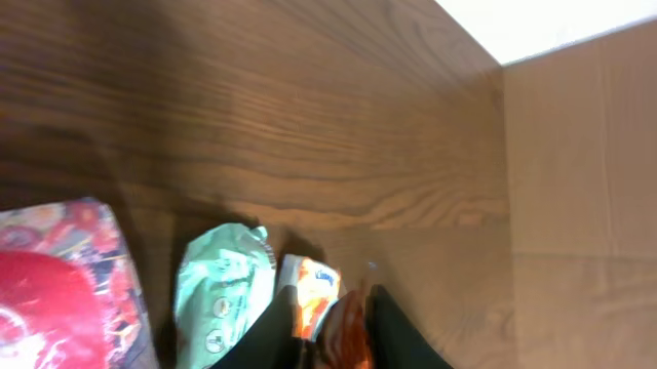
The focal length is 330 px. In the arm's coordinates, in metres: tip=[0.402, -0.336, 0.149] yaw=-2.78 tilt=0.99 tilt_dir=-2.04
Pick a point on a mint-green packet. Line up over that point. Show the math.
Mint-green packet: pixel (227, 273)
Spot straight below the gripper: (135, 265)
Error right in the picture ≈ 0.039 m
Error up in the picture ≈ -0.004 m
Picture right, in the arm's axes = (cos(yaw), sin(yaw)) = (cos(-2.78), sin(-2.78)) = (-0.935, -0.354)
Picture up, in the arm's axes = (-sin(yaw), cos(yaw)) = (0.354, -0.935)
Move = error right × picture right + error up × picture up = 0.039 × (-0.935, -0.354) + (-0.004) × (0.354, -0.935) = (-0.038, -0.010) m
Goal = tip + move = (0.402, -0.336) + (-0.038, -0.010) = (0.364, -0.346) m
Length of the move = √((-0.038)² + (-0.010)²) = 0.039 m
Lined up before moving (within 0.02 m)? 0.039 ≥ 0.02, so no
